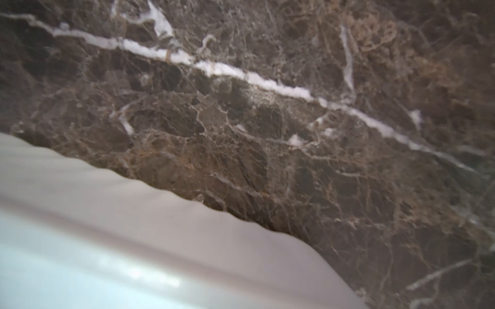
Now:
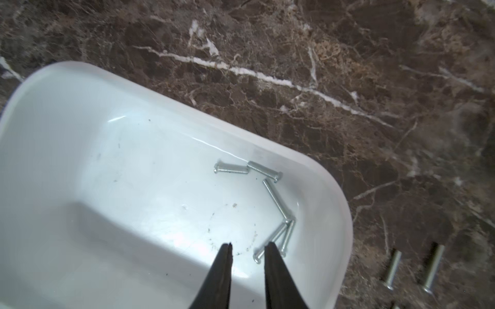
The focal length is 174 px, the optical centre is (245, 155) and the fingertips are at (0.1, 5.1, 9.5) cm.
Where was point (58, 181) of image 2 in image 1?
out of view
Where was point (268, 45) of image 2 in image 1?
[267, 20]
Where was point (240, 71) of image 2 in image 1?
[216, 70]
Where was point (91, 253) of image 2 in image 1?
out of view
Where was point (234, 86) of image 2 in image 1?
[204, 99]
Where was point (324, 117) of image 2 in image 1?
[364, 156]
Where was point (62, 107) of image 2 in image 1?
out of view
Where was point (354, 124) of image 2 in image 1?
[412, 167]
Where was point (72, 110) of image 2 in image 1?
out of view
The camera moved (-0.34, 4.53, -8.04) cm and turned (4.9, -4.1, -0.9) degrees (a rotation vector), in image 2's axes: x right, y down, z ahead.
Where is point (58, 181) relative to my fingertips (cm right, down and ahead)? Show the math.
Same point in image 1: out of view, so can't triangulate
Estimated depth: about 15.9 cm
Right of the camera = (x - centre x) * depth / focal length = (58 - 245) * 15.9 / 174 = -17.1 cm
Down from the camera = (y - centre y) * depth / focal length = (181 - 155) * 15.9 / 174 = 2.4 cm
From the fingertips = (right, down, depth) - fingertips = (-17.1, 2.4, 15.9) - (0.1, 5.1, 9.5) = (-17.2, -2.7, 6.4) cm
Between the fingers? no
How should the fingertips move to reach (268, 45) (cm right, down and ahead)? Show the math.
Same point in image 1: (267, 20)
Lens distortion: small
Corrected for the turn = (267, 20) rotated by (-4.9, 4.1, 0.9) degrees = (280, 41)
Parallax in x = 280 - 268 = 12 px
Pixels from centre = 280 - 245 = 35 px
Depth = (focal length * move right - pixels from centre * move ahead) / parallax = (174 * (-0.34) - 35 * (-8.04)) / 12 = (-59.16 - (-281.4)) / 12 = 222.24 / 12 = 18.5 cm
Right of the camera: about 2.4 cm
Down from the camera: about -10.9 cm
From the fingertips = (right, down, depth) - fingertips = (2.4, -10.9, 18.5) - (0.1, 5.1, 9.5) = (2.3, -16.0, 9.0) cm
Between the fingers? no
